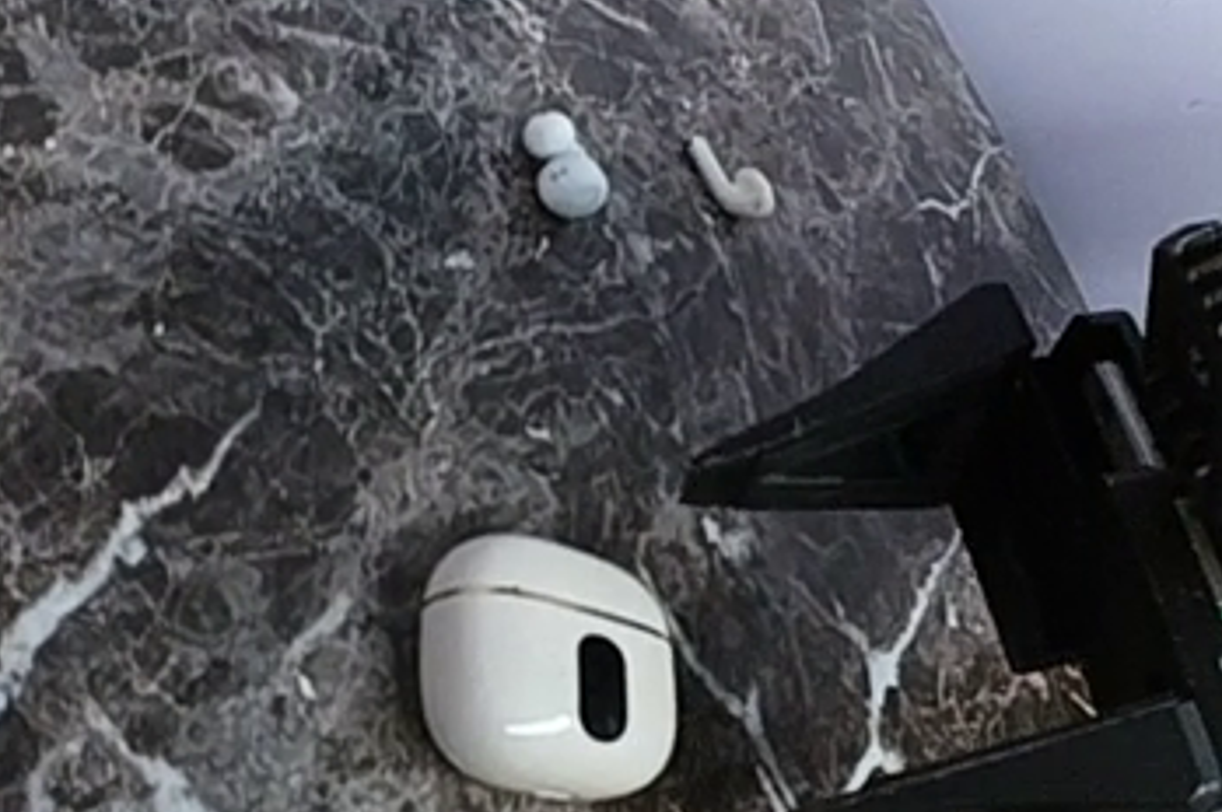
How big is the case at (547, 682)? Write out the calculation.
Physical size ≈ 4.5 cm
Edge pixels: (547, 540), (547, 799)
Size in the image = 799 − 540 = 259 px
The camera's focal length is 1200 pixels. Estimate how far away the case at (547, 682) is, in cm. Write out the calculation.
Distance = focal length × physical size ÷ size in the image = 1200 × 4.5 ÷ 259 = 20.8 cm
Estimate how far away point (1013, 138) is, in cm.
70.7
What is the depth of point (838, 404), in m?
0.246
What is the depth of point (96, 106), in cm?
19.2
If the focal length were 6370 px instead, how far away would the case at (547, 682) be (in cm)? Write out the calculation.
Distance = focal length × physical size ÷ size in the image = 6370 × 4.5 ÷ 259 = 110.7 cm
